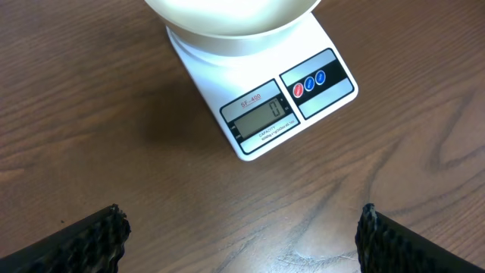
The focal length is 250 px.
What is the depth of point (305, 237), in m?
0.249
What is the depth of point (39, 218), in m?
0.243
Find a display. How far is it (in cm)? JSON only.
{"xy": [268, 113], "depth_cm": 25.4}
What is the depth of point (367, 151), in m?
0.268
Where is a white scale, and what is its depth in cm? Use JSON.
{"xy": [271, 90], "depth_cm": 25.6}
